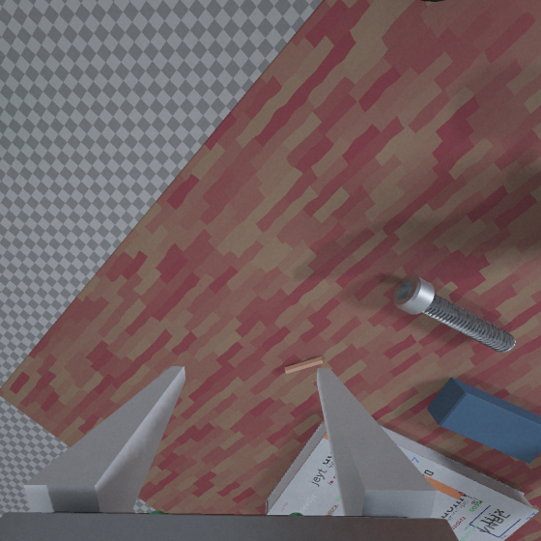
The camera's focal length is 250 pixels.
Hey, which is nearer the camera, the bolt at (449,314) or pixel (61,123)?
the bolt at (449,314)
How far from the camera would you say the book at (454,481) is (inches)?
10.2 inches
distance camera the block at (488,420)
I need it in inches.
9.1 inches
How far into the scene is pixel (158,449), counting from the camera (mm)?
298 millimeters
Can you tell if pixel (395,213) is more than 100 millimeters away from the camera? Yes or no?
yes
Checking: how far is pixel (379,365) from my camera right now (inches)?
9.8 inches
